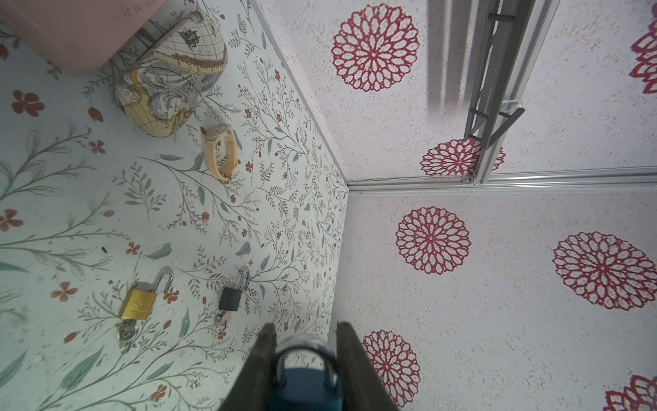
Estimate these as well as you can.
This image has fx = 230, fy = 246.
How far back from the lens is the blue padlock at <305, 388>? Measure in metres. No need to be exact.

It's about 0.08 metres away.

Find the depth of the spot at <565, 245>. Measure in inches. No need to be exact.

23 inches from the camera.

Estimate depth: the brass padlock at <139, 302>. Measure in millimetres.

Close to 225 millimetres.

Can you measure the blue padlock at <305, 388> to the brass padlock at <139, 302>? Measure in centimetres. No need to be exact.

Approximately 22 centimetres.

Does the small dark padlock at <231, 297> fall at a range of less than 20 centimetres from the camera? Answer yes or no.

No

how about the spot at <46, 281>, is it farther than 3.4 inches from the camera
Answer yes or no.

Yes

